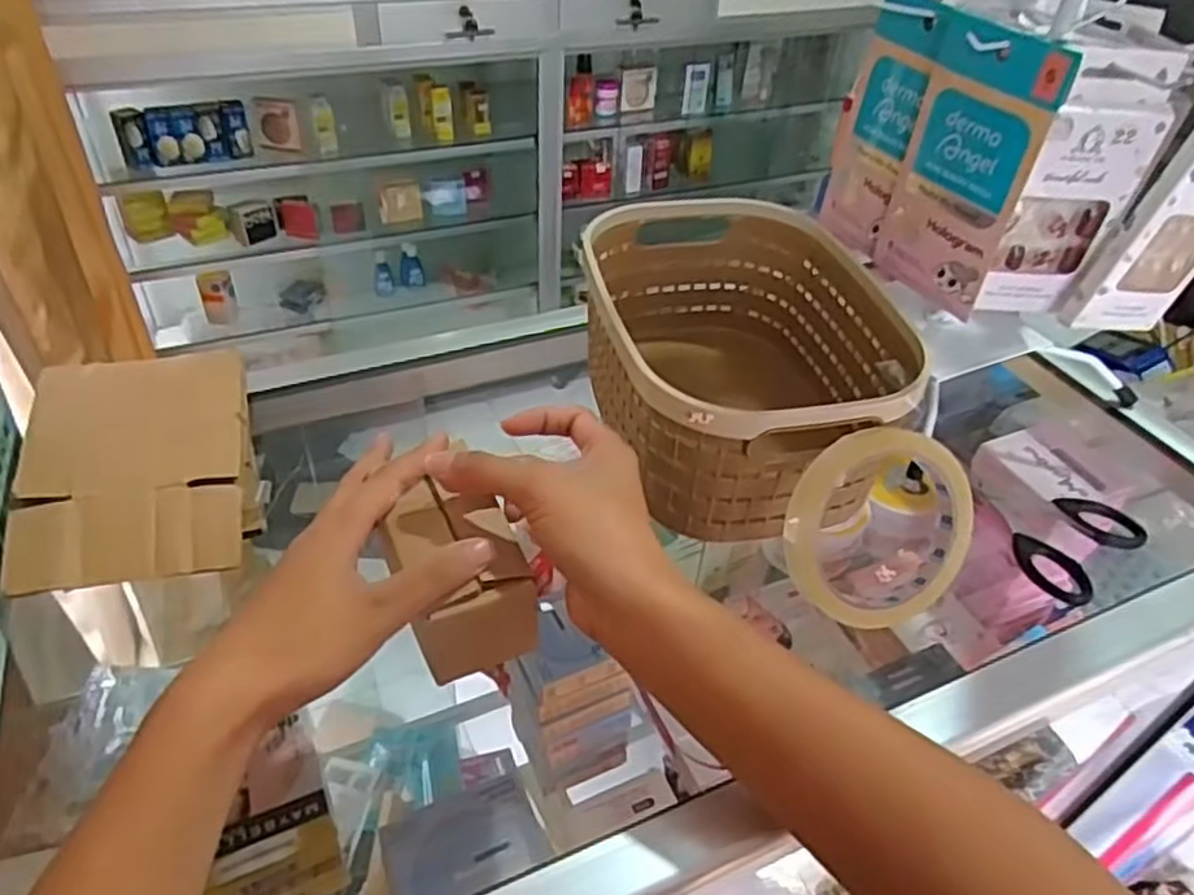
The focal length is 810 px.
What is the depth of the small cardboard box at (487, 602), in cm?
37.7
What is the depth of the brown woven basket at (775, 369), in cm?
48.0
